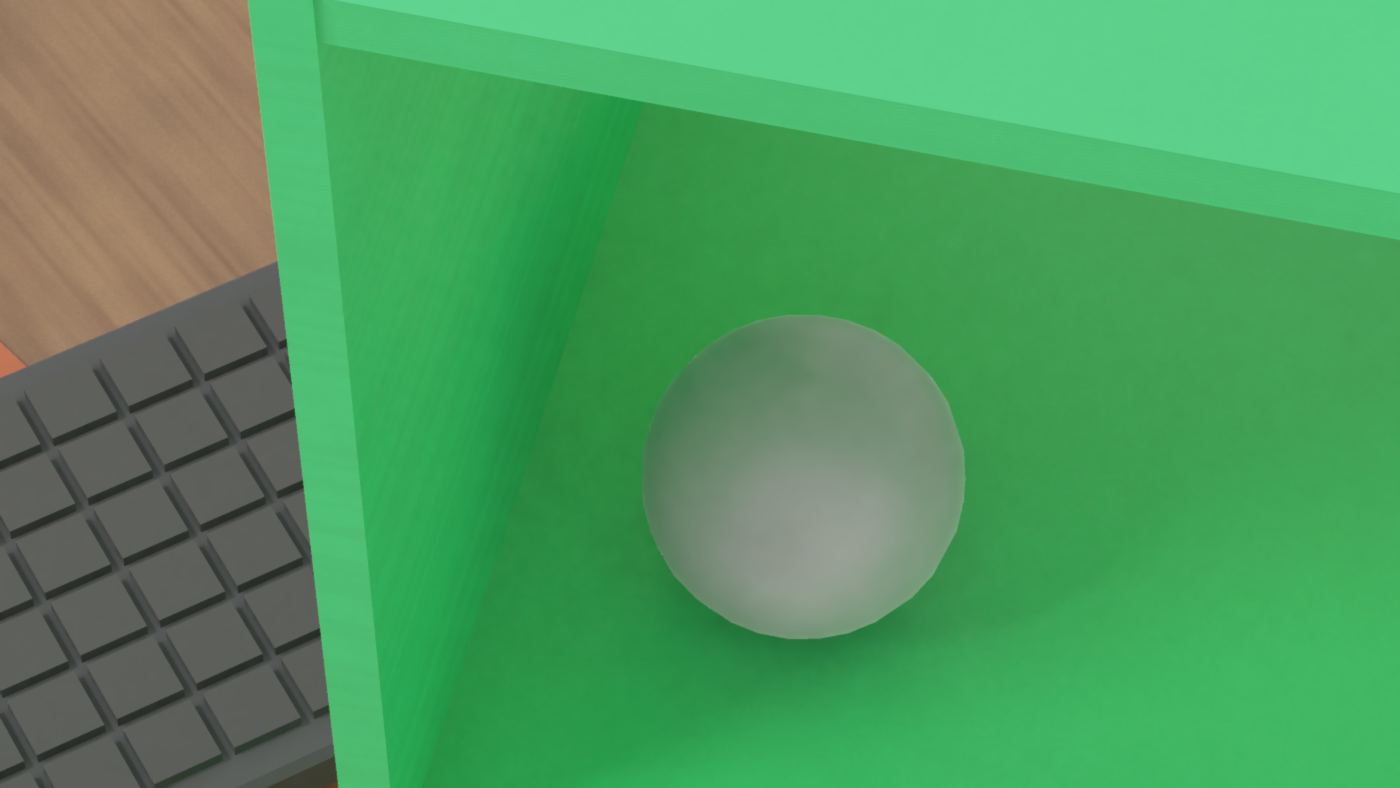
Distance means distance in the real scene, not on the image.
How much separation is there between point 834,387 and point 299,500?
0.449 m

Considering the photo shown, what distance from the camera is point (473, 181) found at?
1.807 ft

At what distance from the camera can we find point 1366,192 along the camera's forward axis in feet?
1.442

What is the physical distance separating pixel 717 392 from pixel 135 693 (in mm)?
425

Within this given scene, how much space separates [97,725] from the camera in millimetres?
979

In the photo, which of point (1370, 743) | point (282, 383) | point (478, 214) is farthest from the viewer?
point (282, 383)

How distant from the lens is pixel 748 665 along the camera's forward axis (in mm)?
605

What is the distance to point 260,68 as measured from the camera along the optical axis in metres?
0.464

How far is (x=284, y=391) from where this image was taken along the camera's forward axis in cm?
103.4

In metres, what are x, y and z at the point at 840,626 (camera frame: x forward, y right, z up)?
(0.590, 0.018, -0.030)

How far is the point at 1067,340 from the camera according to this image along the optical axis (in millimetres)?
638

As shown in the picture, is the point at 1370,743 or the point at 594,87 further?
the point at 1370,743

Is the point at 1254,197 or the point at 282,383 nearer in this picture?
the point at 1254,197

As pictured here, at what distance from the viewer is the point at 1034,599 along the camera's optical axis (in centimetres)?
61.1

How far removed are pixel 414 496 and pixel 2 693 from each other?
17.81 inches

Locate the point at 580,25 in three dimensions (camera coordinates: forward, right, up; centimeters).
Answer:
(45.1, -1.2, 3.7)

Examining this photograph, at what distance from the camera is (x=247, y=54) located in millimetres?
1122

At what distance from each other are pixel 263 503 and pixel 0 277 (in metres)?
0.106

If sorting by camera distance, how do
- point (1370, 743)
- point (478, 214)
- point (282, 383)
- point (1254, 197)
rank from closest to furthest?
1. point (1254, 197)
2. point (478, 214)
3. point (1370, 743)
4. point (282, 383)

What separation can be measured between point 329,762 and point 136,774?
42mm

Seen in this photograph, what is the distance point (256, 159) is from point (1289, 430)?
0.513m

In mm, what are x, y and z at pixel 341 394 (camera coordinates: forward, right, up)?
(506, -40, 0)
